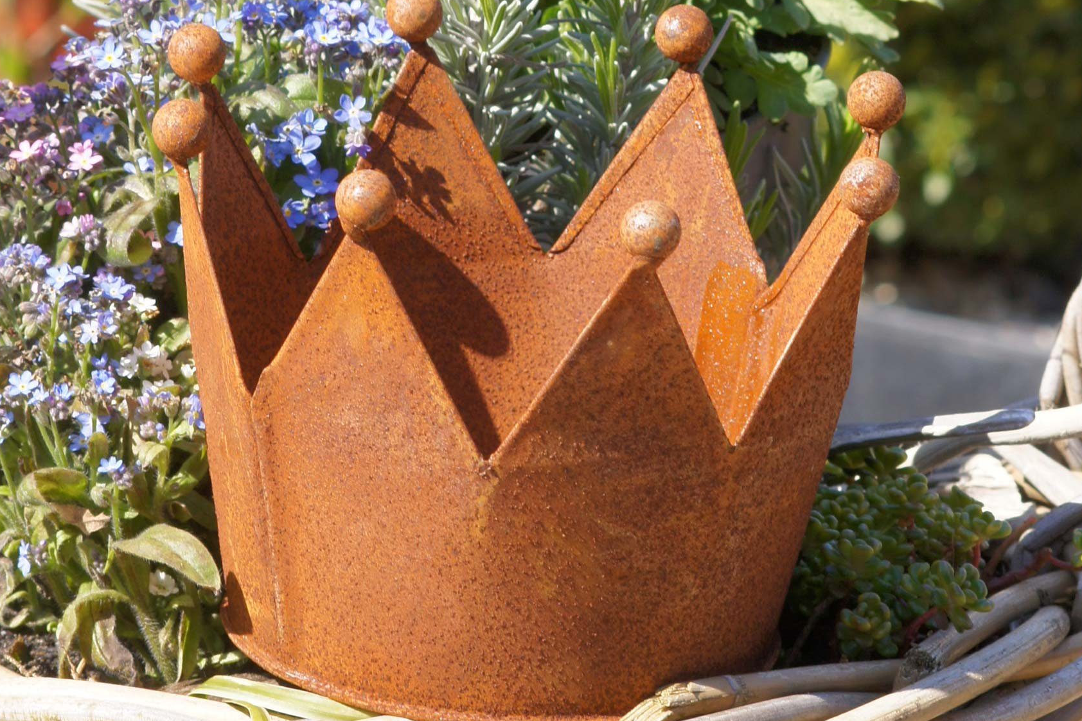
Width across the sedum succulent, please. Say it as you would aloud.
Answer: two inches
